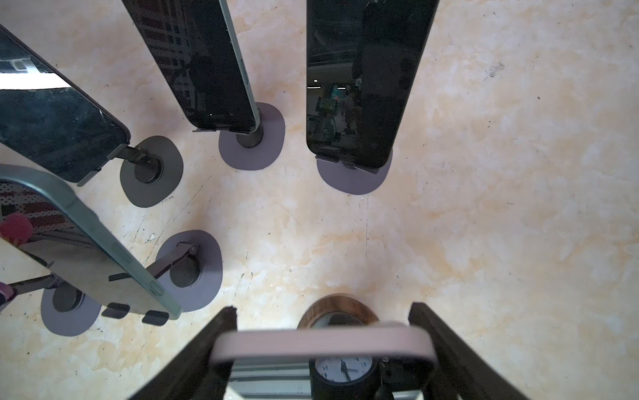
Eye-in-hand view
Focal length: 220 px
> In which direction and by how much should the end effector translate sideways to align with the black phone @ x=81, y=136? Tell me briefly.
From here, 21.7cm left.
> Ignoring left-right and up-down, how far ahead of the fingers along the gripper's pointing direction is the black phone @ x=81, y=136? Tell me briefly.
14.3cm from the fingertips.
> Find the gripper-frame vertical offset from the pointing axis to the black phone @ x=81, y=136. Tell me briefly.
4.1cm up in the wrist view.
